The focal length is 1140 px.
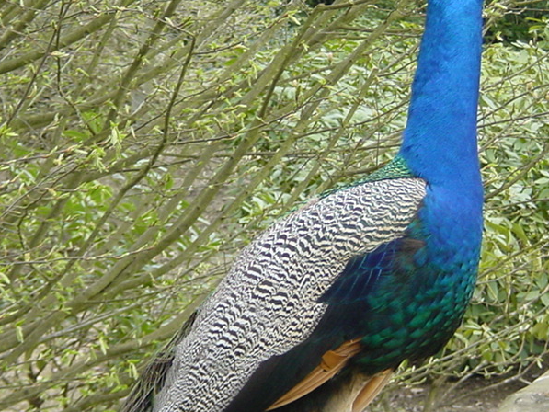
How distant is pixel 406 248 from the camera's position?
2.49 meters

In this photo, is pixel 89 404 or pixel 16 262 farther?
pixel 89 404

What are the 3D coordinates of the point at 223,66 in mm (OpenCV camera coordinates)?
(-188, -515, 4208)

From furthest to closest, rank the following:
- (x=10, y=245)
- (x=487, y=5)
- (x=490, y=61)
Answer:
(x=490, y=61), (x=487, y=5), (x=10, y=245)

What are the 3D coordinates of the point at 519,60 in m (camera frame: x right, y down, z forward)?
(1.20, -0.72, 5.68)

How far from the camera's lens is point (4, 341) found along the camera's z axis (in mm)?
3193

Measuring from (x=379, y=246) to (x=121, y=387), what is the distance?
123 cm

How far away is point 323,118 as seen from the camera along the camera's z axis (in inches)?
198

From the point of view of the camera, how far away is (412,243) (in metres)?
2.50

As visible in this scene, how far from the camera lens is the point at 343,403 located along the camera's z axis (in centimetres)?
267

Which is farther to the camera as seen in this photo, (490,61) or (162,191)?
(490,61)

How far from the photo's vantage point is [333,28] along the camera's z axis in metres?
3.71

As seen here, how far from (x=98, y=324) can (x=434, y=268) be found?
1.60 m

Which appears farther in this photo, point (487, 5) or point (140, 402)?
point (487, 5)

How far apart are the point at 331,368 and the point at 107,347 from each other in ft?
4.13

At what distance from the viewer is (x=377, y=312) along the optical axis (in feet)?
8.13

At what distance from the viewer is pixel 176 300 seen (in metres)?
3.94

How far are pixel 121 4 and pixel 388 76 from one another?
4.59 feet

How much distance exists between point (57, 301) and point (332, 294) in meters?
1.14

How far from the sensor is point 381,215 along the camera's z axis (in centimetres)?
252

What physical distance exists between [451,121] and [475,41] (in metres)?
0.23

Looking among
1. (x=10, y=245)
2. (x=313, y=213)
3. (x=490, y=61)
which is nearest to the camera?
(x=313, y=213)

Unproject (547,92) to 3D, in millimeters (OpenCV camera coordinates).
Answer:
(1064, -443, 4497)
